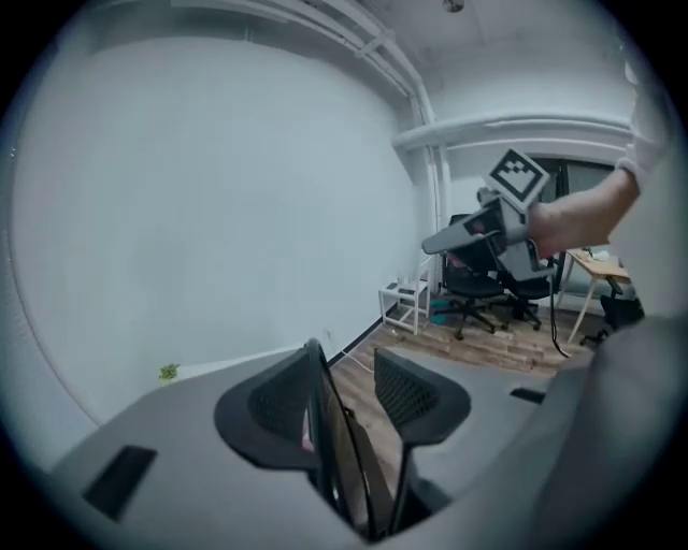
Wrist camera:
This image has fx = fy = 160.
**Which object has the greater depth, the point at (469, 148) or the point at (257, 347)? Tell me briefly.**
That's the point at (469, 148).

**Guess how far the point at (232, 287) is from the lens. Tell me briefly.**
It's about 74.1 centimetres away.

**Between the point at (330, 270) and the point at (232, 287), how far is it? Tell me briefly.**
I get 65.9 centimetres.

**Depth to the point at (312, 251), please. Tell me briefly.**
I'd say 105.8 centimetres.

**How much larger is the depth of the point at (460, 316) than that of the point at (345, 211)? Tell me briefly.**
Around 36.9 centimetres, I think.

